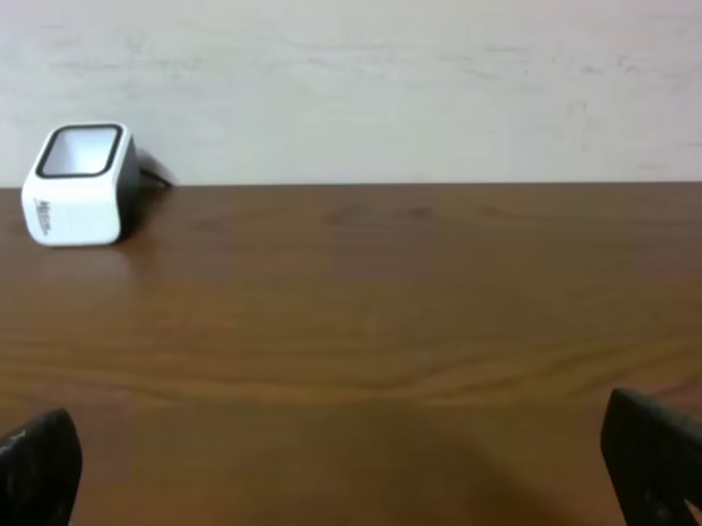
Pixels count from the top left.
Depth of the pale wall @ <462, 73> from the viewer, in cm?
Roughly 54.9cm.
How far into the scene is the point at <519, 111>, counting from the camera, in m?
Roughly 0.572m.
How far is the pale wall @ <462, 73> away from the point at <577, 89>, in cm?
Roughly 12.8cm.
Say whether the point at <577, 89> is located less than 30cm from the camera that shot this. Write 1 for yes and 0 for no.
0
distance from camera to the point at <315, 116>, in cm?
Roughly 56.9cm.
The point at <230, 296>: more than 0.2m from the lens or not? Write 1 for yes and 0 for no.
1
